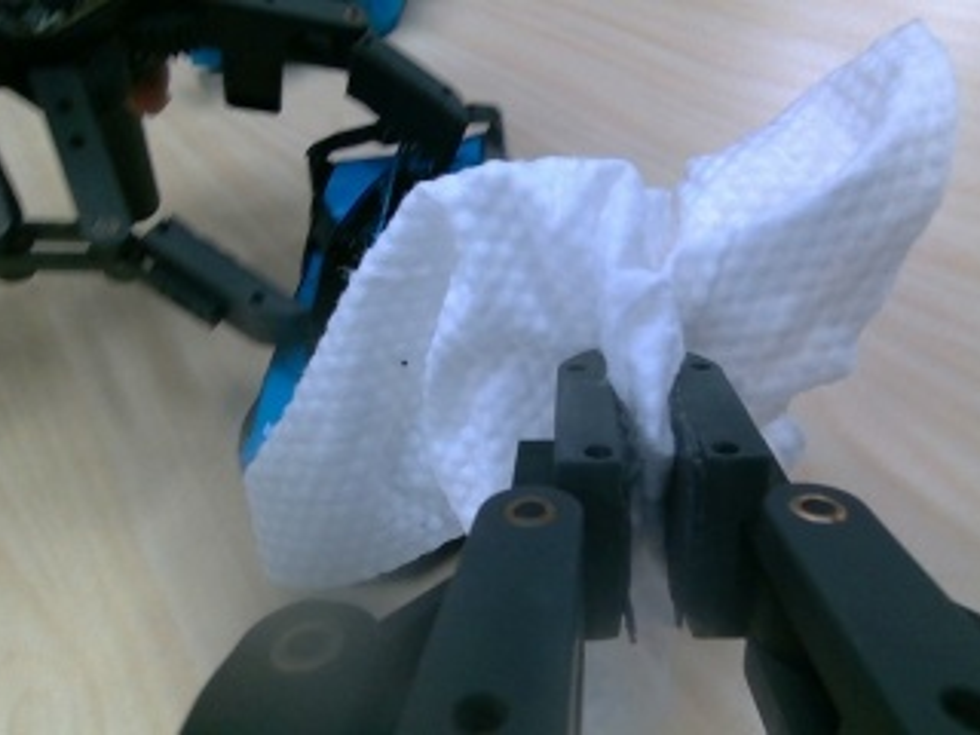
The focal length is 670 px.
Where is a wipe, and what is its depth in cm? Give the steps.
Location: (540, 258)
Opposite edges: (556, 160), (653, 457)
Size in the image = sqrt((653 - 556)^2 + (457 - 160)^2) = 312 px
True size: about 3.9 cm
Depth = focal length * true size / size in the image = 670 * 3.9 / 312 = 8.4 cm
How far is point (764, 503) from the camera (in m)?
0.06
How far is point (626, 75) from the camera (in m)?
0.28
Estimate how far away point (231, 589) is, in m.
0.16
